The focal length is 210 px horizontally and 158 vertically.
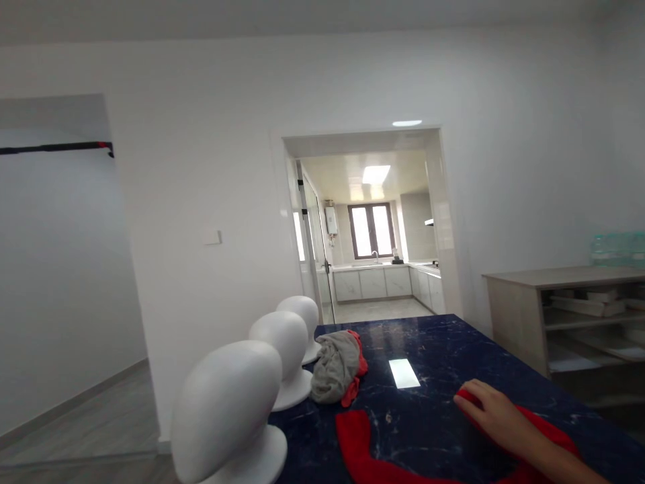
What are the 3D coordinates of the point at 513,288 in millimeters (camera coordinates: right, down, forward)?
(869, 279, 819)

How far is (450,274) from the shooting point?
45.30 inches

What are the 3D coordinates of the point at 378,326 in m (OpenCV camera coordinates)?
(0.279, 0.558, 0.995)

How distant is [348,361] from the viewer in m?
0.650

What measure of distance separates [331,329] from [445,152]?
137.9 cm

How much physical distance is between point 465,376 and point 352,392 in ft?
1.085

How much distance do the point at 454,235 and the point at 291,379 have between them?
3.503 feet

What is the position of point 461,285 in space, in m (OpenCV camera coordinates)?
(0.795, 0.328, 1.085)

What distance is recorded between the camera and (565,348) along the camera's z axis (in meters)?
0.845

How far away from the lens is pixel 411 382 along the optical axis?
280.3 centimetres

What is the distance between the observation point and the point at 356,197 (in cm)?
435.5

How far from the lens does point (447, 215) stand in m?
1.058

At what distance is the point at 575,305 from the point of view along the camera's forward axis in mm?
808

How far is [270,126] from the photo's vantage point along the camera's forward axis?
110.0 cm

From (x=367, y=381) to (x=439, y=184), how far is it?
123.2 cm

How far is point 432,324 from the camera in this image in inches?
36.38
